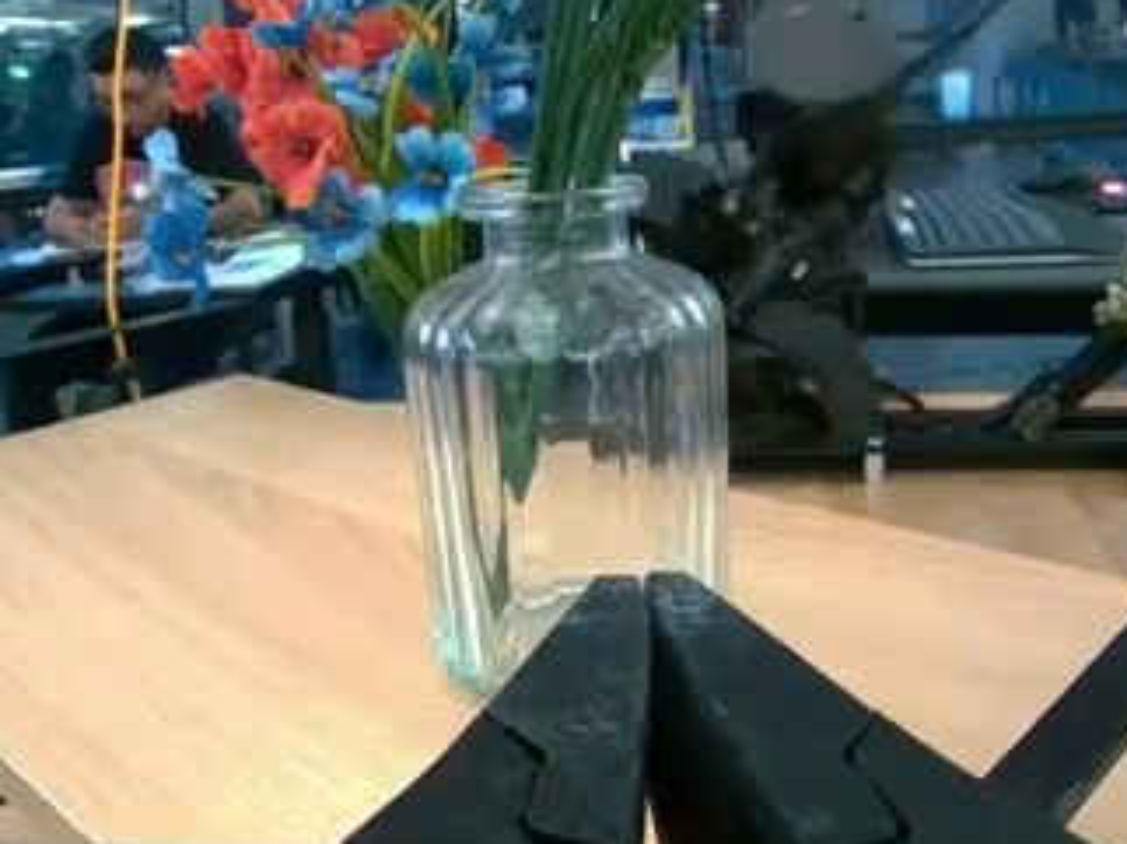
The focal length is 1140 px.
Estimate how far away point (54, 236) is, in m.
2.532
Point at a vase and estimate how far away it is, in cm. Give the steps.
Position in the image: (561, 337)
Opposite edges: (417, 448), (726, 413)
Apparent size = √((726 − 417)² + (448 − 413)²) = 311 px
Actual size ≈ 6.0 cm
Distance = focal length × actual size ÷ apparent size = 1140 × 6.0 ÷ 311 = 22.0 cm
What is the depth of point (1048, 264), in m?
0.995
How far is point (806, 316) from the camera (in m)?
0.516
